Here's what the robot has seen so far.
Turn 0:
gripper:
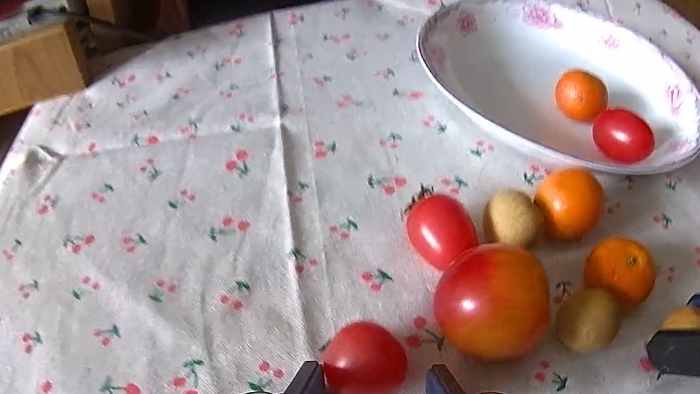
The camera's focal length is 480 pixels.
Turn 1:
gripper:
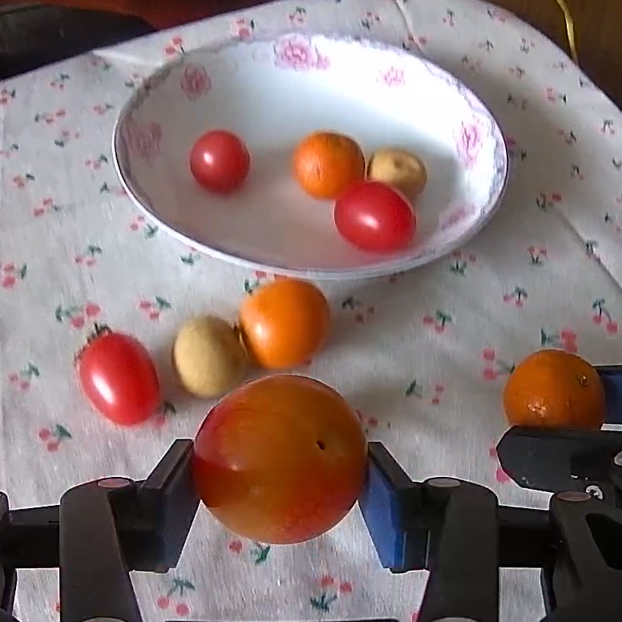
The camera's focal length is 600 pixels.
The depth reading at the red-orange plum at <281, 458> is 11.8 centimeters.
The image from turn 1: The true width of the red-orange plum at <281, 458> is 3.8 centimeters.
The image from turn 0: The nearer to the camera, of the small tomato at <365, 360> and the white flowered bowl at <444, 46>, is the small tomato.
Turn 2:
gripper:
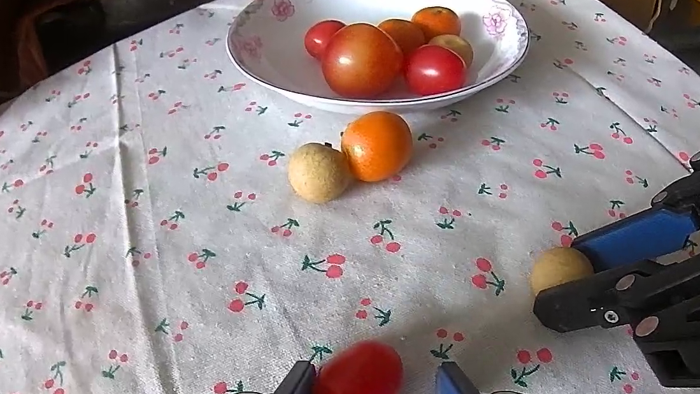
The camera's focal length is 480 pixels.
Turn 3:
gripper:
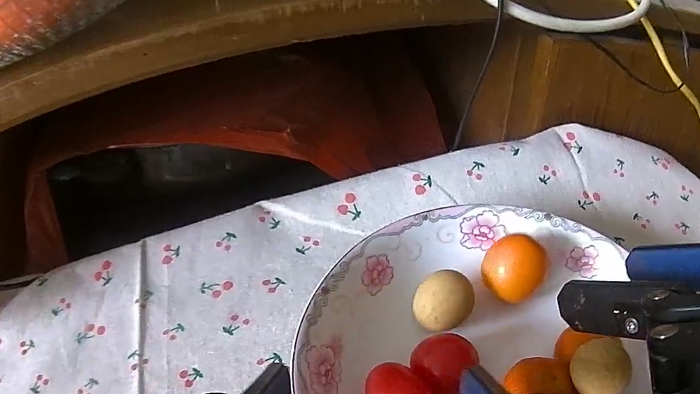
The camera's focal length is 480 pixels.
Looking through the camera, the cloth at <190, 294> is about 24.3 centimeters away.
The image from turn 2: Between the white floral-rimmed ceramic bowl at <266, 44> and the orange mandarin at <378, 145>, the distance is 13.0 centimeters.
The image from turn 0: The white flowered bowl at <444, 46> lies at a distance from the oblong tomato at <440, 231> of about 14.0 centimeters.
